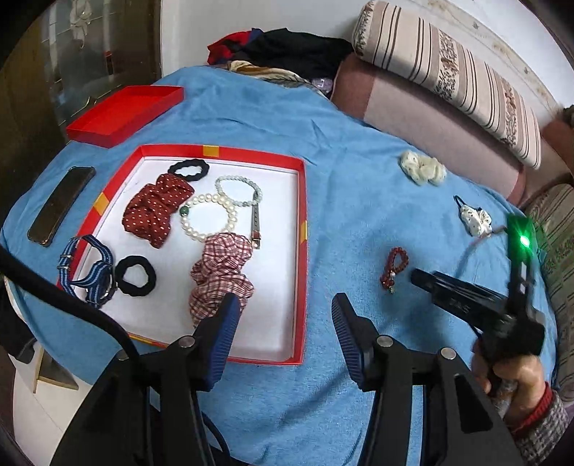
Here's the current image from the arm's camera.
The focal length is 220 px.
Measured from the camera, the red tray seen at column 303, row 222 is 246 millimetres away.
In this photo, of the spot at column 252, row 152 and the spot at column 300, row 361, the one closer to the camera is the spot at column 300, row 361.
From where the picture was taken, the spot at column 211, row 296 is about 153 millimetres away.
The spot at column 154, row 319 has a depth from the camera of 172 millimetres.
The distance between the camera and the spot at column 376, row 205 comes out to 326 millimetres.
Along the camera's viewing axis, the spot at column 229, row 405 is 147 millimetres out.
